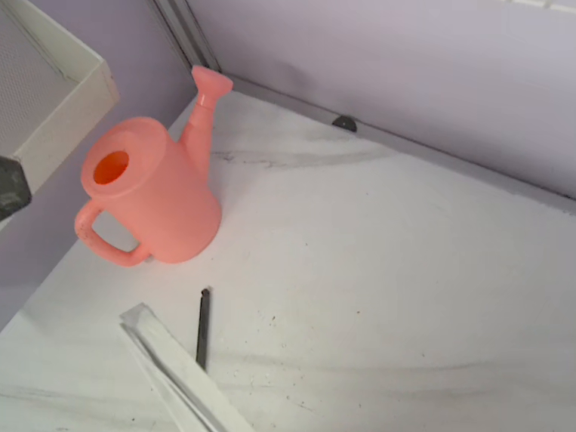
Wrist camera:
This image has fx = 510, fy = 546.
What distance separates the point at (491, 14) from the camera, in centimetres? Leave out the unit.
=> 40.9
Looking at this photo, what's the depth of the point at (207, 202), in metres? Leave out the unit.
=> 0.567
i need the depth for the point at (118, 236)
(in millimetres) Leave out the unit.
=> 606
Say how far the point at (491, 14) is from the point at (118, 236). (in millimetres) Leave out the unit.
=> 439
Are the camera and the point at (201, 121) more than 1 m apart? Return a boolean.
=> False
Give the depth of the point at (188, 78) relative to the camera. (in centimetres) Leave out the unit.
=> 75.7
